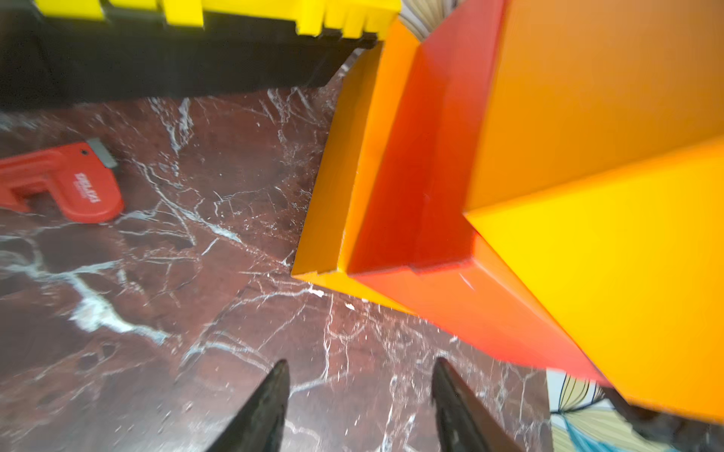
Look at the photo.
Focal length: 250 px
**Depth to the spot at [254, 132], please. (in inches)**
Depth: 12.5 in.

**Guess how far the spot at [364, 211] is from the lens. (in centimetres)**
Estimated at 23.5 cm.

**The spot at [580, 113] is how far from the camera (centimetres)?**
The spot at [580, 113] sits about 9.5 cm away.

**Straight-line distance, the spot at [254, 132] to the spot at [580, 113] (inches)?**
Just about 12.5 in.

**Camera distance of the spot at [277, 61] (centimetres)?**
27.8 cm, roughly.

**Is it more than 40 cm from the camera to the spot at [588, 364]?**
No.

